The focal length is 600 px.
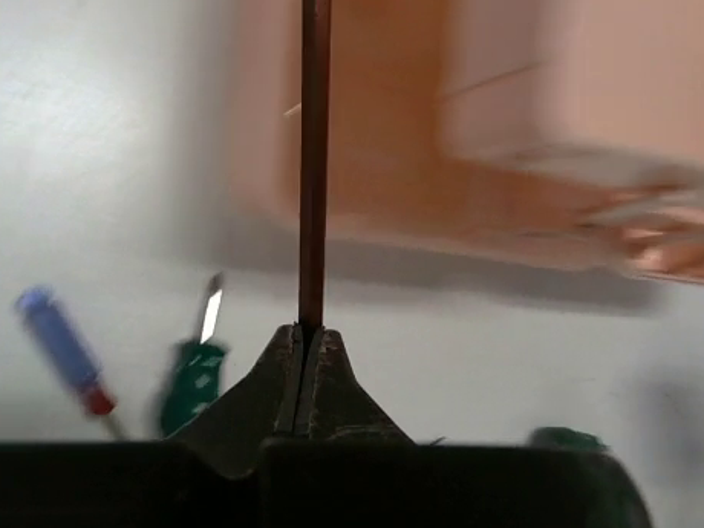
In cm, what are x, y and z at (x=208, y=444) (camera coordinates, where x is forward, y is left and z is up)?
(7.7, 1.9, -2.3)

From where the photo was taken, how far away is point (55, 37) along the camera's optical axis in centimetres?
30.2

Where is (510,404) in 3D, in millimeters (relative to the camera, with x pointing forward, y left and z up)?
(473, -124, -111)

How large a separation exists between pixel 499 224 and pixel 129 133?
0.204 m

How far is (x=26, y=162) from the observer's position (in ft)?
0.973

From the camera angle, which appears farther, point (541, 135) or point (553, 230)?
point (553, 230)

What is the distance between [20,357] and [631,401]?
50.0 centimetres

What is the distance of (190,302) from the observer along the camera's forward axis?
341mm

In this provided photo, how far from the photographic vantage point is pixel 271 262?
36.6 cm

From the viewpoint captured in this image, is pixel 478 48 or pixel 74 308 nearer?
pixel 478 48

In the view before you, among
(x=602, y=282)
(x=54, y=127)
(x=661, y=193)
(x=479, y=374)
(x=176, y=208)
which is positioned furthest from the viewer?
(x=602, y=282)

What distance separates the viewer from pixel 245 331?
0.358 m

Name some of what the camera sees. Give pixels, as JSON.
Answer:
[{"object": "dark L-shaped hex key", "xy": [312, 129]}]

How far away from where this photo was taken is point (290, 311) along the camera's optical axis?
1.224 feet

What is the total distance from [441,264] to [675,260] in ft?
0.503

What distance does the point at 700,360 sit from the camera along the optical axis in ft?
1.991

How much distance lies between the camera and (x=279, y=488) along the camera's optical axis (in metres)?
0.041

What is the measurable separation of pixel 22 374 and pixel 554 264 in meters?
0.294
